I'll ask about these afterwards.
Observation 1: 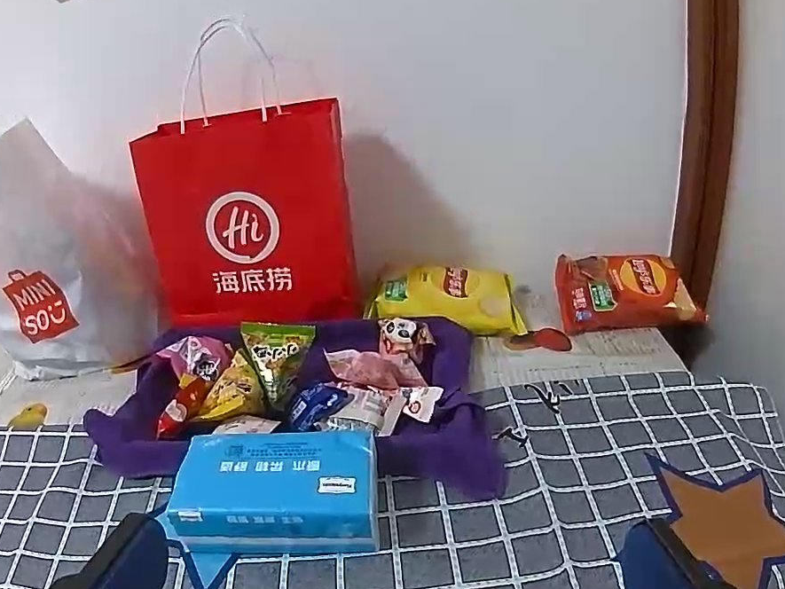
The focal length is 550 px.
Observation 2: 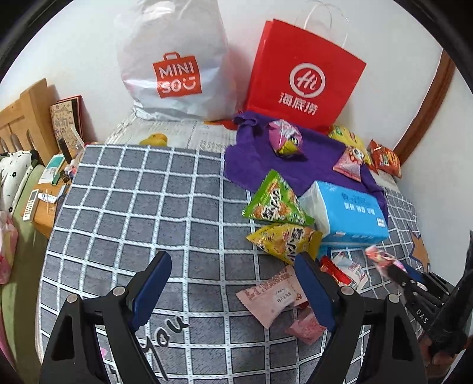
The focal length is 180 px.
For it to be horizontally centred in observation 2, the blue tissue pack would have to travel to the left.
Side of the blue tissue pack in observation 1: left.
